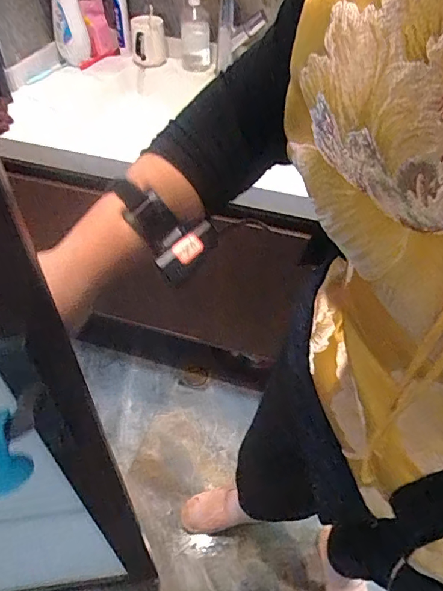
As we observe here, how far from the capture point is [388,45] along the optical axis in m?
0.170

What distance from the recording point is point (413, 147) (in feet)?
0.583

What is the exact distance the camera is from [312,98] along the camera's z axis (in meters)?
0.194

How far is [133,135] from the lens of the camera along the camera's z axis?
1374mm

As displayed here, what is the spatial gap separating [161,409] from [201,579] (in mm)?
473

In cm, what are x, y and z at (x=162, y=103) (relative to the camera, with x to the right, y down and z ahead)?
(-17.8, -57.5, 133.2)

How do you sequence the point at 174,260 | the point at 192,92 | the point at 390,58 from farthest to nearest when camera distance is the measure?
the point at 192,92
the point at 174,260
the point at 390,58

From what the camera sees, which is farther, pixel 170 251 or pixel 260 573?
pixel 260 573

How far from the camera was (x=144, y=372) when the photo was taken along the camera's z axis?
1477 millimetres

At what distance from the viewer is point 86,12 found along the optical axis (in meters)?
1.127

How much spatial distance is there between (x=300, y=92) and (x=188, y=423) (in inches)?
49.80

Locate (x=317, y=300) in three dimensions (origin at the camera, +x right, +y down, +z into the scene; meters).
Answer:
(0.097, 0.005, 0.446)

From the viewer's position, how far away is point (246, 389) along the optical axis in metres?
1.430

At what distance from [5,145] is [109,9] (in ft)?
1.854

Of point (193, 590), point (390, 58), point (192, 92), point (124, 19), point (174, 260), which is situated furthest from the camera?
point (192, 92)

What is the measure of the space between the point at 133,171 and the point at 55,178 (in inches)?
25.11

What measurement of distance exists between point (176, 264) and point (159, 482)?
1012 millimetres

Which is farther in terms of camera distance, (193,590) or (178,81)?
(178,81)

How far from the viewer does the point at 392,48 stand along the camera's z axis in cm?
16.9

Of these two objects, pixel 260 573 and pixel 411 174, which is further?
pixel 260 573

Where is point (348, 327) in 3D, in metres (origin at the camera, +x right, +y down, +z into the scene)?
(0.089, 0.023, 0.311)

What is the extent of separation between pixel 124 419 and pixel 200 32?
1.107 meters

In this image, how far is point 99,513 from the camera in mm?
1083
